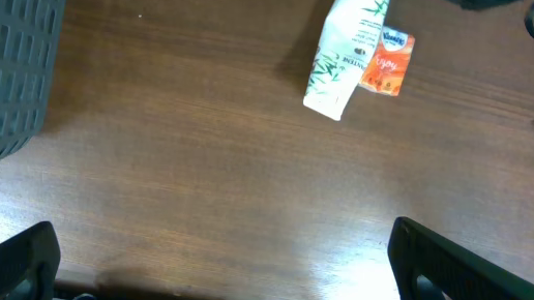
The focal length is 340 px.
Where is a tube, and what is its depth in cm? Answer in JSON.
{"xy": [355, 19], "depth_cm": 38.7}
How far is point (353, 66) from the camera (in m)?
0.388
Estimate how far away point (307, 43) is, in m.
0.421
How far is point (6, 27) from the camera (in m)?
0.284
